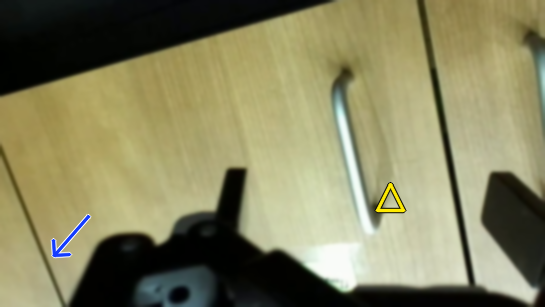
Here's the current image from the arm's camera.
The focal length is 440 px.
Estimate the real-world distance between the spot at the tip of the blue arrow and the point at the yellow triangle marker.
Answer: 33.3 cm
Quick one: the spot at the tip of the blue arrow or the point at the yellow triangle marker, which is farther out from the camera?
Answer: The spot at the tip of the blue arrow
